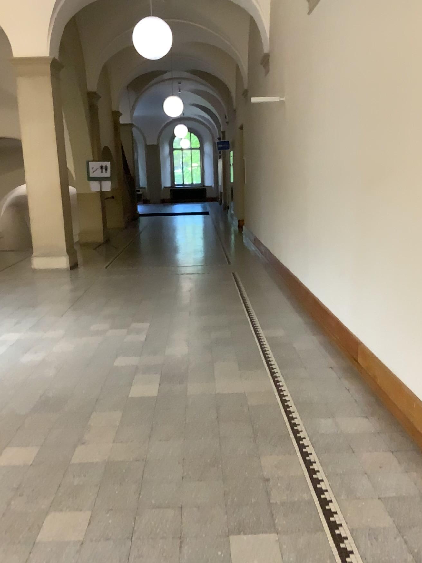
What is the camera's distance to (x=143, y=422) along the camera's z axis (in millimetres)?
3133

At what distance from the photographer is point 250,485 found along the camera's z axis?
248 centimetres

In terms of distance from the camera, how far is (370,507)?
2.28 meters

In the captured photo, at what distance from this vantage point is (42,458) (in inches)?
108

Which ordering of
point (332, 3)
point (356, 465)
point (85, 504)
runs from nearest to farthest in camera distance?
1. point (85, 504)
2. point (356, 465)
3. point (332, 3)

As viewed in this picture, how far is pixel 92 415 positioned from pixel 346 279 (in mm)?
2213

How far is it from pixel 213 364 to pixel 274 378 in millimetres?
542

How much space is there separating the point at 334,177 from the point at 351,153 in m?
0.50

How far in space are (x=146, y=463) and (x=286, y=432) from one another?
829 mm

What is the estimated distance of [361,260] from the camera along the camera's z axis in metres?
3.76

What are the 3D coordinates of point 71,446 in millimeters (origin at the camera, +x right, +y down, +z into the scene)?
(-775, 913, 2867)

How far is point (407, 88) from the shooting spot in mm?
2837

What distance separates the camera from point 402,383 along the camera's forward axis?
3.04 m

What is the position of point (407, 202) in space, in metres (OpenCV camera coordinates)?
(1.11, -0.45, 2.91)

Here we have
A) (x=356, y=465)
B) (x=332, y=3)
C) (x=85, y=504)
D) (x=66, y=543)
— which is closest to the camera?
(x=66, y=543)

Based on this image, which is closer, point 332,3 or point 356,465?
point 356,465

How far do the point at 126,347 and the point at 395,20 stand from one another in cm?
313

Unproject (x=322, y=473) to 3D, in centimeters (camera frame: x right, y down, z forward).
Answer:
(55, 94, 255)

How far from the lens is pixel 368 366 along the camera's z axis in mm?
3531

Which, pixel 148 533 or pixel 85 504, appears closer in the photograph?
pixel 148 533

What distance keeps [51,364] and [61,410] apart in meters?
0.88

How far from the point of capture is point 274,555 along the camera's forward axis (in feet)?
6.62

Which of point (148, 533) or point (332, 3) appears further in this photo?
point (332, 3)
